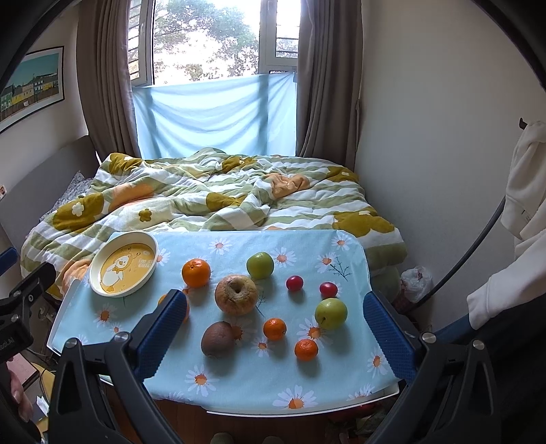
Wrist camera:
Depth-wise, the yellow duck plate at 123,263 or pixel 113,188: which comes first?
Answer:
yellow duck plate at 123,263
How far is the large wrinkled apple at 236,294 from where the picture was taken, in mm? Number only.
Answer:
321
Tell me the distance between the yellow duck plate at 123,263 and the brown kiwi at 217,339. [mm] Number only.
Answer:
322
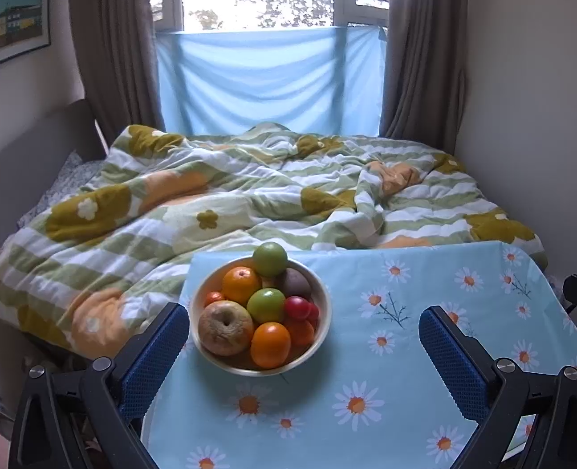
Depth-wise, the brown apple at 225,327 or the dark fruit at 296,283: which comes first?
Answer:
brown apple
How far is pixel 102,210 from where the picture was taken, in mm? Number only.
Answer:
760
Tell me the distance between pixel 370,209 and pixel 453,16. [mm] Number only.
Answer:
1246
